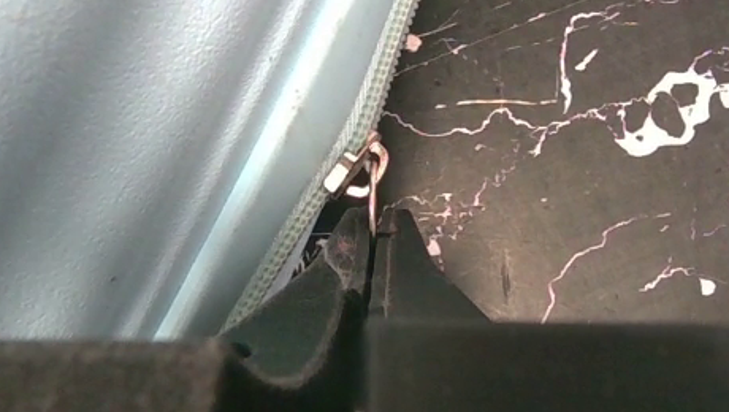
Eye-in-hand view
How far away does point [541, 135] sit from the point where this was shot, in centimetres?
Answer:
24.5 cm
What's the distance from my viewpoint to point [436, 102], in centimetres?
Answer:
25.0 cm
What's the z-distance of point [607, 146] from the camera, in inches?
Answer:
9.5 in
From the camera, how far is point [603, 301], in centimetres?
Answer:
23.7 cm
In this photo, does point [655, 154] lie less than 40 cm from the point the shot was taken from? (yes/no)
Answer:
yes
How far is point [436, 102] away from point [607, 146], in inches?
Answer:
2.5 in
